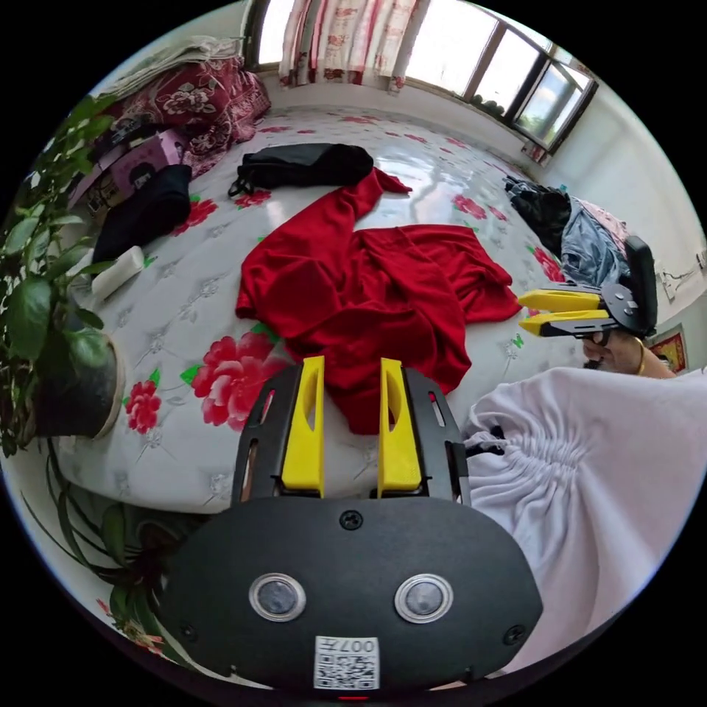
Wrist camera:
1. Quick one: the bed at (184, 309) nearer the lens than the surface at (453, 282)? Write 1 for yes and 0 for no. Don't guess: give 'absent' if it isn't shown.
1
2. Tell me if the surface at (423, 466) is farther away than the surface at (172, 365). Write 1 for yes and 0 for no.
0
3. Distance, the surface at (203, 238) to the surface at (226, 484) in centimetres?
38.6 centimetres
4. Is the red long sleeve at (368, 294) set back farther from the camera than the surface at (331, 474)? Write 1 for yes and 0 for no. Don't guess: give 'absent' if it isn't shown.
1
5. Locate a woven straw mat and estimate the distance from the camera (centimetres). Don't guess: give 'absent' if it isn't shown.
absent
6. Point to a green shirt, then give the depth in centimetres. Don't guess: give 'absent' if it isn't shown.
absent
